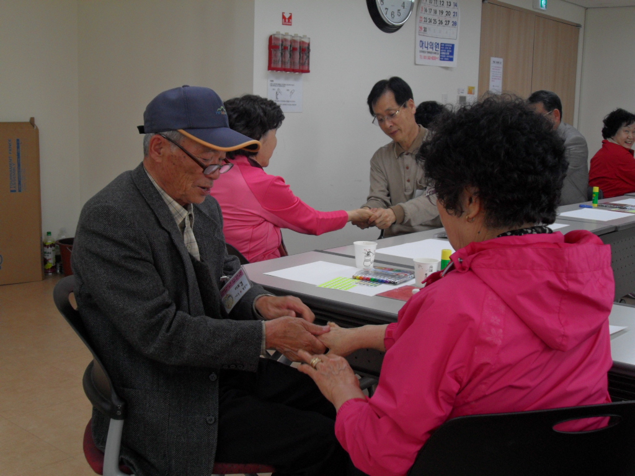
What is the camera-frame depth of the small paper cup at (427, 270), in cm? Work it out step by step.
Edge pixels: (422, 257), (422, 287)
Actual size across the view ≈ 8.1 cm
Size in the image = 287 − 257 = 30 px
Focal length ≈ 730 px
Distance = focal length × actual size / size in the image = 730 × 8.1 / 30 = 197.1 cm
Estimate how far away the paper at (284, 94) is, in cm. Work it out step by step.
Edge pixels: (284, 72), (284, 112)
Actual size across the view ≈ 24.9 cm
Size in the image = 112 − 72 = 40 px
Distance = focal length × actual size / size in the image = 730 × 24.9 / 40 = 454.4 cm
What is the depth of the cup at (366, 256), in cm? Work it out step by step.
Edge pixels: (365, 241), (365, 267)
Actual size across the view ≈ 8.4 cm
Size in the image = 267 − 241 = 26 px
Distance = focal length × actual size / size in the image = 730 × 8.4 / 26 = 235.8 cm
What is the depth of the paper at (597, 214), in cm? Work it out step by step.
Edge pixels: (559, 215), (634, 214)
Actual size across the view ≈ 37.4 cm
Size in the image = √((634 − 559)² + (215 − 214)²) = 75 px
Distance = focal length × actual size / size in the image = 730 × 37.4 / 75 = 364.0 cm
